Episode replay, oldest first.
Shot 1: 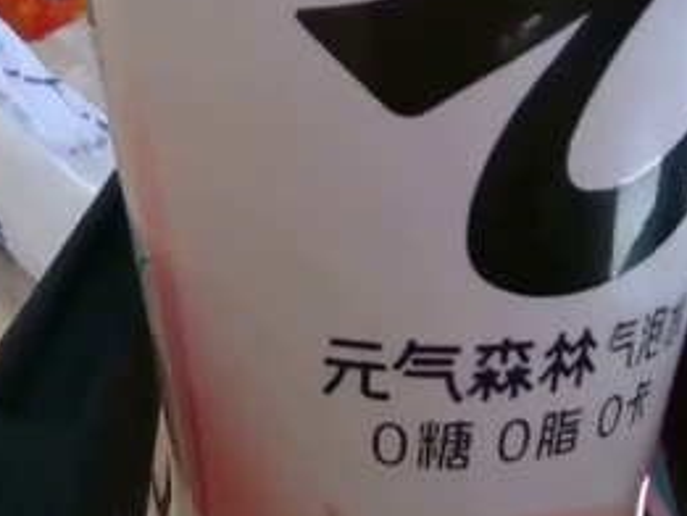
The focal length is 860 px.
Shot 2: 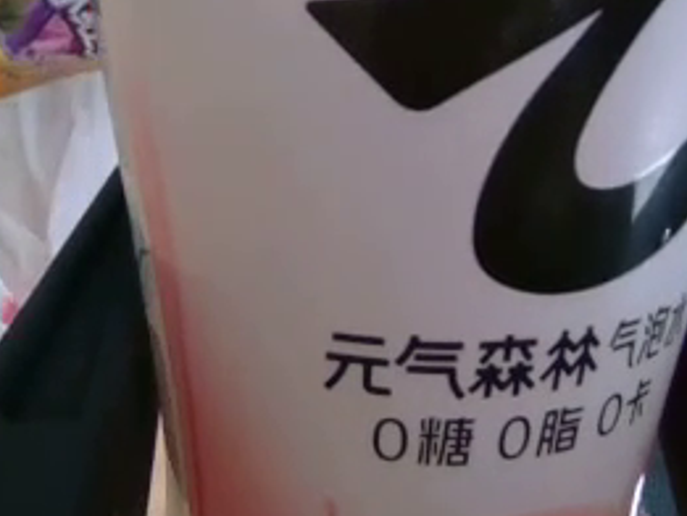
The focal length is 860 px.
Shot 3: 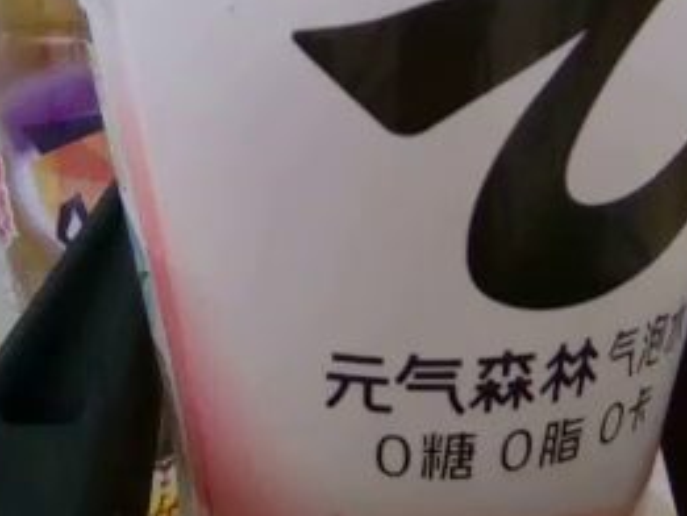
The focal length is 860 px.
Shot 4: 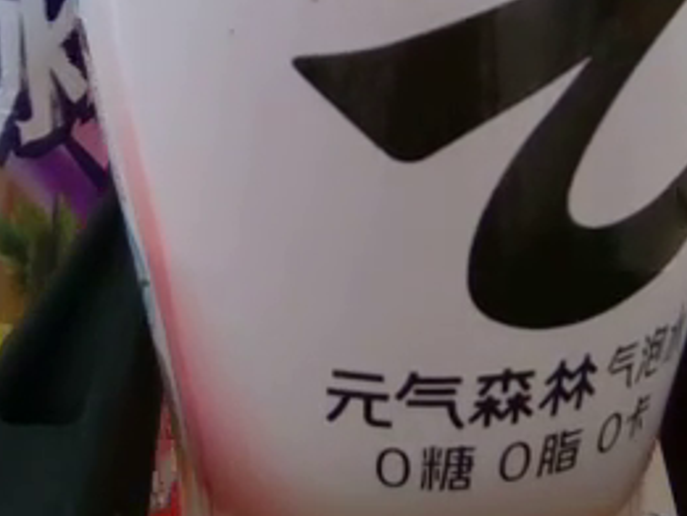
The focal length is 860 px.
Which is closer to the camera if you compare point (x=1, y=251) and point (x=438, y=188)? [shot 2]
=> Point (x=438, y=188)
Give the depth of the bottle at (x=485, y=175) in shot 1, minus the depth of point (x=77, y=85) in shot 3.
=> -0.076 metres
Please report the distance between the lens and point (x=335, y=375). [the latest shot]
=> Approximately 0.076 metres
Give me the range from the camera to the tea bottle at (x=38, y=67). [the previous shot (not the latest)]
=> Approximately 0.148 metres
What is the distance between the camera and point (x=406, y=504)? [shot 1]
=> Approximately 0.084 metres
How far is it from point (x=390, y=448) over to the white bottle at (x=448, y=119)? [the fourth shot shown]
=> Approximately 0.032 metres
